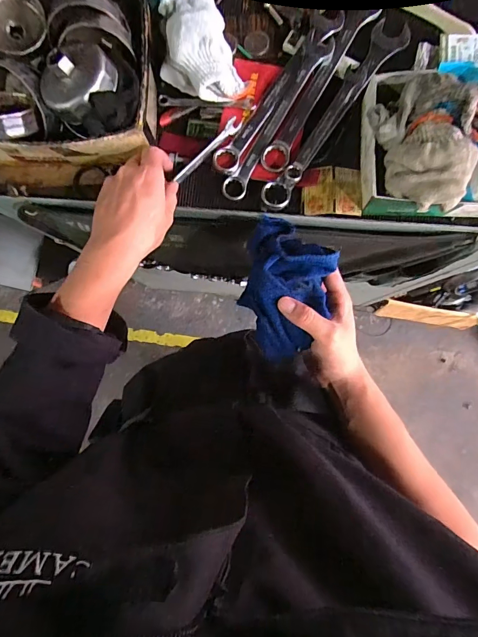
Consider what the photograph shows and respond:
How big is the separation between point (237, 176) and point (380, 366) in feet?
3.85

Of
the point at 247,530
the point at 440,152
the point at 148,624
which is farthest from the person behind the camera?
the point at 440,152

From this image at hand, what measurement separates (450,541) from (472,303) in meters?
1.17

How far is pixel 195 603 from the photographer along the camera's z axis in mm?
158

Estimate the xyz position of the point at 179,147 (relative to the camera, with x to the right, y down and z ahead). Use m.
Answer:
(-0.072, -0.209, 0.467)

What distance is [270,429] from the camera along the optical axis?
31.2 centimetres

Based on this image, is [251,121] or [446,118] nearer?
[446,118]

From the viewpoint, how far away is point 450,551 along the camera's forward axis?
236 mm

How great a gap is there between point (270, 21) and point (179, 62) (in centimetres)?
15.2

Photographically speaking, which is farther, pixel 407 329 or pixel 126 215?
pixel 407 329

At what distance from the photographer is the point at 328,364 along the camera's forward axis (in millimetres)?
386

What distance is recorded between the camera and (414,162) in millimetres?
378

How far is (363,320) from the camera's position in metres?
1.41

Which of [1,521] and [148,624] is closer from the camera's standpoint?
[148,624]

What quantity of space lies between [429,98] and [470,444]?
4.548ft

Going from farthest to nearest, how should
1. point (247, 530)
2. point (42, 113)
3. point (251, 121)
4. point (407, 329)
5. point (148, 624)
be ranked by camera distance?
1. point (407, 329)
2. point (251, 121)
3. point (42, 113)
4. point (247, 530)
5. point (148, 624)

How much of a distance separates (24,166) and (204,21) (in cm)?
26.9

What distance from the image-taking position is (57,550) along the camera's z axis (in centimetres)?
19.9

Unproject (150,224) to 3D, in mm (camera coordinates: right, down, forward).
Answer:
(-88, -94, 382)

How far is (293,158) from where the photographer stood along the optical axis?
44.5 cm

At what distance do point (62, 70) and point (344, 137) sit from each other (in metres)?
0.31

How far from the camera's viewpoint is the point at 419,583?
203 mm

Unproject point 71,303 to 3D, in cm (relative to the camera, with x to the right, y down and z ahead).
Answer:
(-15.4, -1.4, 34.9)
